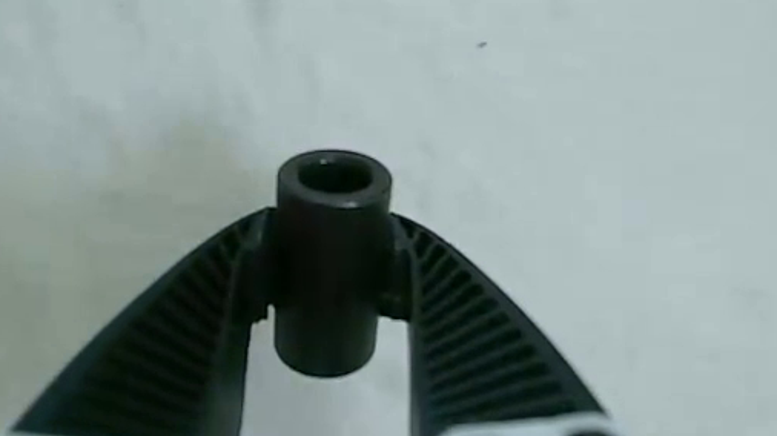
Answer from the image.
required jaw opening for the black sleeve at (329, 260)	2.2 centimeters.
the black sleeve at (329, 260) span	4.1 centimeters.
the black sleeve at (329, 260) depth estimate	11.6 centimeters.
